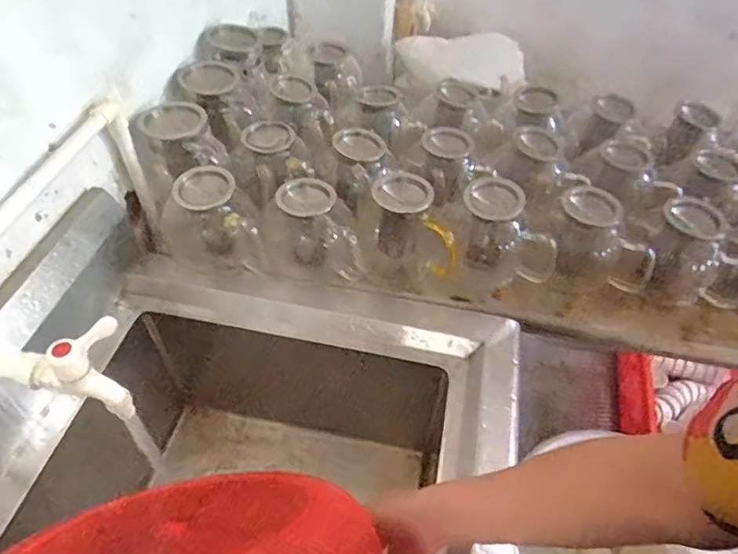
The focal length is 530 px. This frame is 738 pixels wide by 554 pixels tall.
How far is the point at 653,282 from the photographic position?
0.770 m

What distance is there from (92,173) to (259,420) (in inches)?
18.98

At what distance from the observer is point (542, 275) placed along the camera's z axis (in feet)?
2.559

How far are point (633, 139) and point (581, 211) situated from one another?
0.248m

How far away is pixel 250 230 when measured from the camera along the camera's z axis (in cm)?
71.1

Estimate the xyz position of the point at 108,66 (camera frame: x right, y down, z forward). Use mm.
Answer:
(-360, -291, 734)

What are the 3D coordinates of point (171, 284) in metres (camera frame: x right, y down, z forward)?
(-0.288, 0.011, 0.775)

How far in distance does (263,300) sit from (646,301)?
559mm

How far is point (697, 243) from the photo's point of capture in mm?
742

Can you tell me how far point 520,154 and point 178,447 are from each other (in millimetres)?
762

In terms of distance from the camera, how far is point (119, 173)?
0.798 metres

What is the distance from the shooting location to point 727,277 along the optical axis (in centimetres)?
75.9

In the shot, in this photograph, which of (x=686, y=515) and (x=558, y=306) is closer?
(x=686, y=515)

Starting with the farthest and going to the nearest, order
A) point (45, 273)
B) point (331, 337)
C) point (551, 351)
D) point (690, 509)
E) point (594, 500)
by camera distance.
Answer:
point (551, 351) > point (331, 337) > point (45, 273) > point (594, 500) > point (690, 509)

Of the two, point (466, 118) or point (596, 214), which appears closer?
point (596, 214)

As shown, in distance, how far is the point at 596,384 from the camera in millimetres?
1256

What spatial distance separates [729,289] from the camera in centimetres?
76.4

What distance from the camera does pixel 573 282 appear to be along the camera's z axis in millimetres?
778

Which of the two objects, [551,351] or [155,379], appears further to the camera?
[551,351]

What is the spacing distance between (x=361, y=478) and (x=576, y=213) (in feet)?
1.847

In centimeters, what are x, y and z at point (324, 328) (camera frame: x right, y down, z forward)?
(-6.3, 7.2, 74.6)

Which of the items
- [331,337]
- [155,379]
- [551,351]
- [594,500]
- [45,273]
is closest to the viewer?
[594,500]

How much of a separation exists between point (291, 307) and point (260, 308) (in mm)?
44
